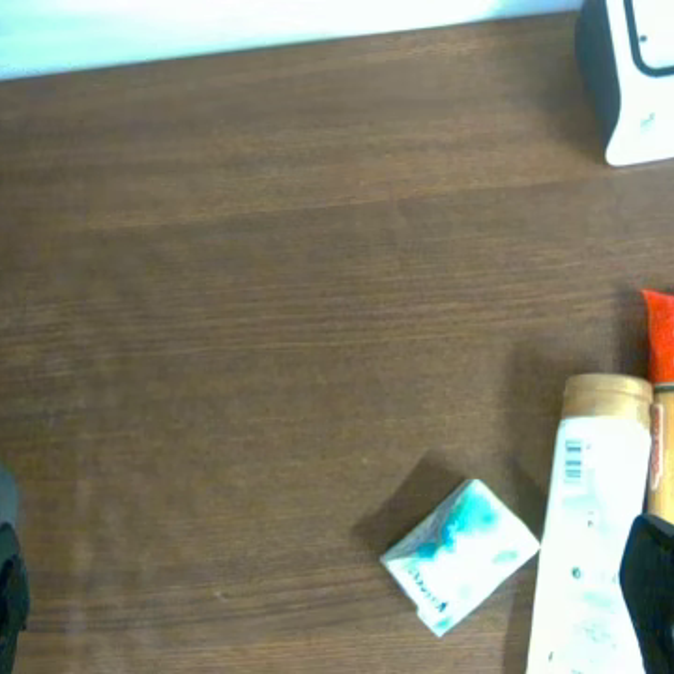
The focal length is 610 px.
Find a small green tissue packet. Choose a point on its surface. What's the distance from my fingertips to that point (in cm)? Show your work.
Where the fingertips would meet: at (321, 554), depth ≈ 9.5 cm
Small green tissue packet: at (468, 543), depth ≈ 33.6 cm
Ahead = object depth - fingertip depth = 33.6 - 9.5 = 24.1 cm
Right of the fingertips ≈ 7.9 cm
Down from the fingertips ≈ 8.0 cm
Distance = √(ahead² + right² + down²) = √(24.1² + 7.9² + 8.0²) = 26.6 cm
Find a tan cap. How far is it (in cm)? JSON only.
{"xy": [598, 394], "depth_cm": 34.7}
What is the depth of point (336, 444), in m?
0.391
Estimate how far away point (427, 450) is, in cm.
38.6
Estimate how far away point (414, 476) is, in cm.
38.2
